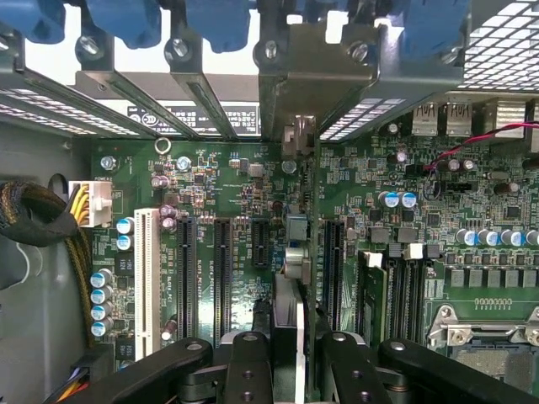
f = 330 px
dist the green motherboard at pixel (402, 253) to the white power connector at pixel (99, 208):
159 millimetres.
